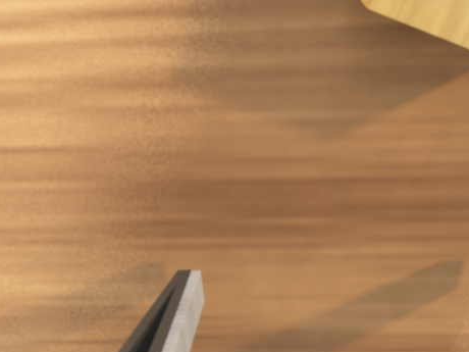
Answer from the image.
What's the fingertip-to-target distance if the target is pixel (105, 173)? A rough figure will do.
0.06 metres

Move the jaws to point at pixel (331, 62): how far each way? A rough figure will do.
Left: 0.01 metres, up: 0.05 metres

